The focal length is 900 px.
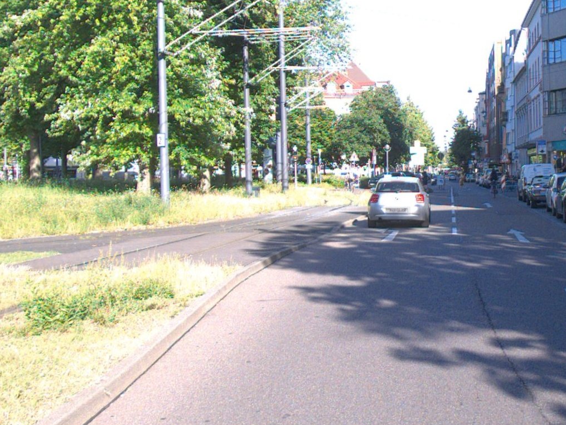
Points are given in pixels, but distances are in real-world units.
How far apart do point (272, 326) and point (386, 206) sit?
1595cm

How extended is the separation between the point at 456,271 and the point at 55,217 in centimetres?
1426

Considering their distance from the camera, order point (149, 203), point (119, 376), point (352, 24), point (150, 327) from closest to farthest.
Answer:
point (119, 376) < point (150, 327) < point (149, 203) < point (352, 24)

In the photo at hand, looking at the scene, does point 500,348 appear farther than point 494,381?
Yes

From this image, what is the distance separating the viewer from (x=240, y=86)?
4358 cm

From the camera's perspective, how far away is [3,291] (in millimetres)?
12189

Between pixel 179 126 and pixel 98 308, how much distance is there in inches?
985

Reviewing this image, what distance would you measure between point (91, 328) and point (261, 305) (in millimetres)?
2570

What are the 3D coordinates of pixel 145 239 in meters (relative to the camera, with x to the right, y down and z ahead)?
(-3.17, 0.60, 21.53)

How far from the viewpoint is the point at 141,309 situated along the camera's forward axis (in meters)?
9.83

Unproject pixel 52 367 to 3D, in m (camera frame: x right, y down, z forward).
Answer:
(-1.69, 1.09, 6.97)

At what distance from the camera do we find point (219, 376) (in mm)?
6972

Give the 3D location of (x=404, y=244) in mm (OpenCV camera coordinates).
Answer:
(2648, 666, 19552)

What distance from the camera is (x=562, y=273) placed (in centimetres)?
1372

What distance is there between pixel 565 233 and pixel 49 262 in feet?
41.6

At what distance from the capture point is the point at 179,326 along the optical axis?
28.0 feet

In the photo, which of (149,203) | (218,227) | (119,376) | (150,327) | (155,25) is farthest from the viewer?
(155,25)

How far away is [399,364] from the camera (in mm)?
7334

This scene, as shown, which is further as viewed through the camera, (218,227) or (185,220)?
(185,220)

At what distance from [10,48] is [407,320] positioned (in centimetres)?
2832

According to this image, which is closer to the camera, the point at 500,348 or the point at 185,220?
the point at 500,348

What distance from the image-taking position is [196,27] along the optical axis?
31.6 m

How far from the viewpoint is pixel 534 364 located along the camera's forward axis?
285 inches
